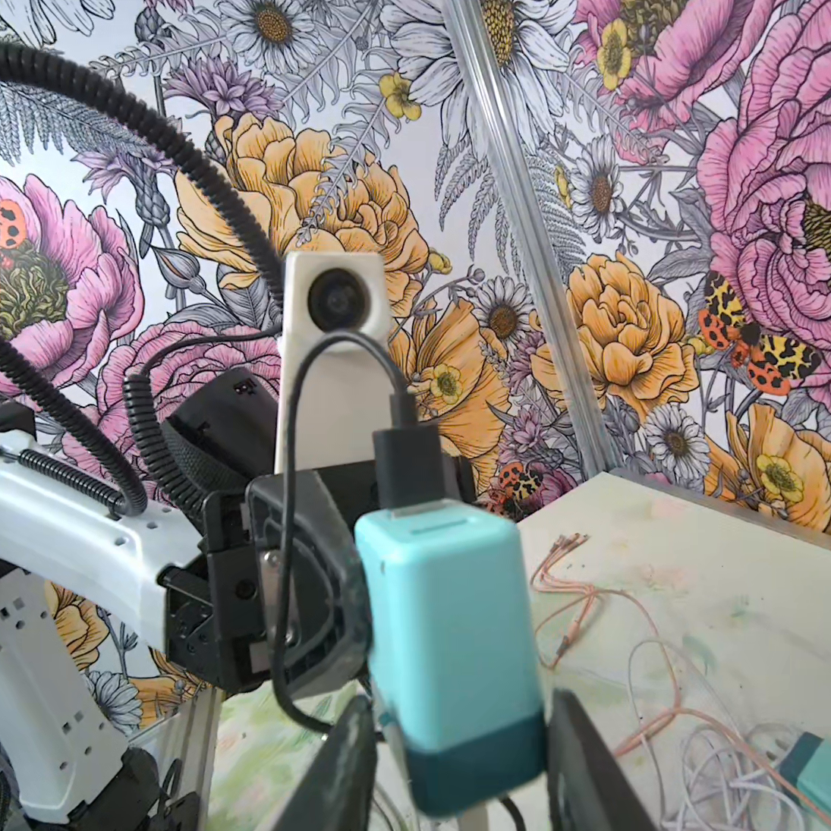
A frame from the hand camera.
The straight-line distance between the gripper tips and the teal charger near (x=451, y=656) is 2 cm.
